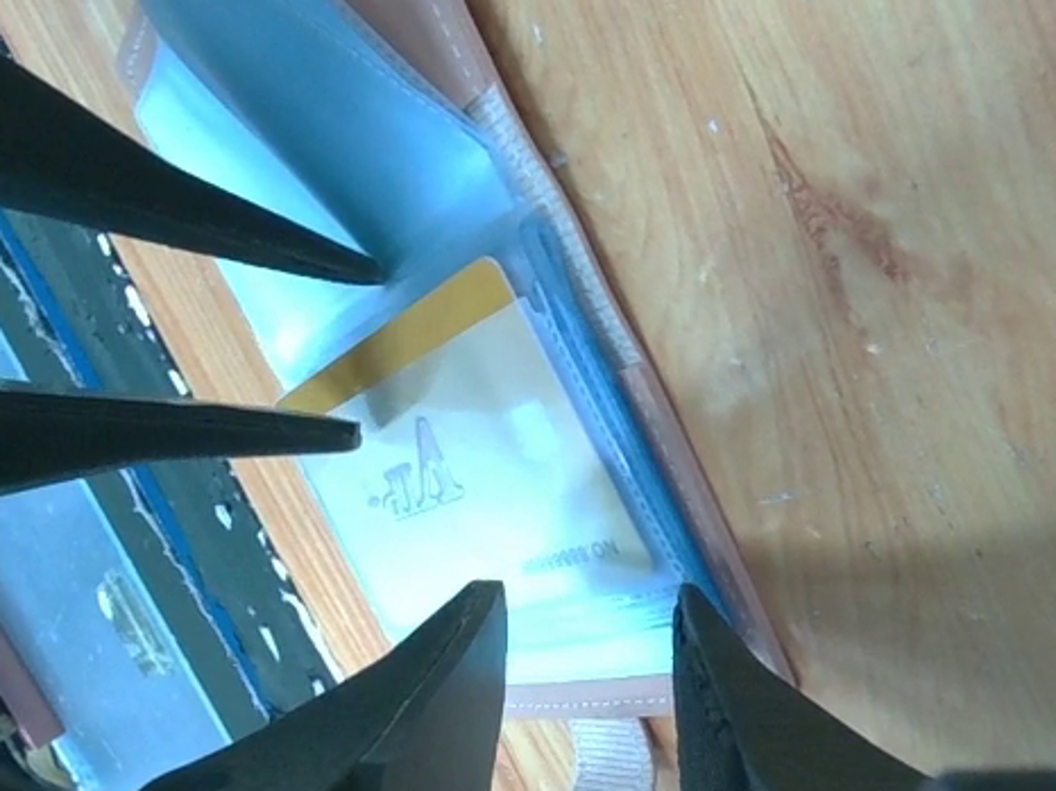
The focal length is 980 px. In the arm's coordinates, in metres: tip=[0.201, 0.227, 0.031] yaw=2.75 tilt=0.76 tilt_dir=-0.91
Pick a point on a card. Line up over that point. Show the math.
Card: pixel (486, 470)
Going straight down, the gripper lands at: (618, 578)
Error right in the picture ≈ -0.027 m
Error up in the picture ≈ 0.010 m
Picture right, in the arm's axes = (cos(yaw), sin(yaw)) = (cos(2.75), sin(2.75)) = (-0.924, 0.382)
Picture up, in the arm's axes = (-sin(yaw), cos(yaw)) = (-0.382, -0.924)
Move = error right * picture right + error up * picture up = -0.027 * (-0.924, 0.382) + 0.010 * (-0.382, -0.924) = (0.021, -0.020) m
Target = tip + move = (0.201, 0.227) + (0.021, -0.020) = (0.222, 0.207) m
Distance to move = sqrt(0.021^2 + (-0.020)^2) = 0.029 m
Lined up before moving (within 0.02 m)? 0.029 >= 0.02, so no
